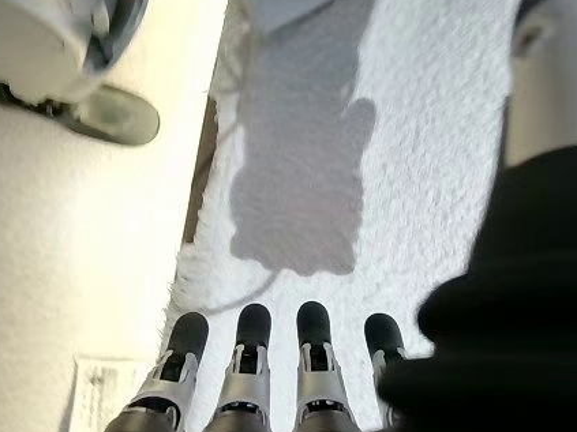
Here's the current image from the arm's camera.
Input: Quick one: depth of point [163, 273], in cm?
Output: The depth is 50.2 cm.
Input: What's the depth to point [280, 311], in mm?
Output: About 246 mm.
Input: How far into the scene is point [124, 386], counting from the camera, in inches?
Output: 19.8 in from the camera.
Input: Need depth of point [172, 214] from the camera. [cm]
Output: 49.9 cm, roughly.
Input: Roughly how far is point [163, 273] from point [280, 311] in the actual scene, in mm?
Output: About 295 mm, straight-line.
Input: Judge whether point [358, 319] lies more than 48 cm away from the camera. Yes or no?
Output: no
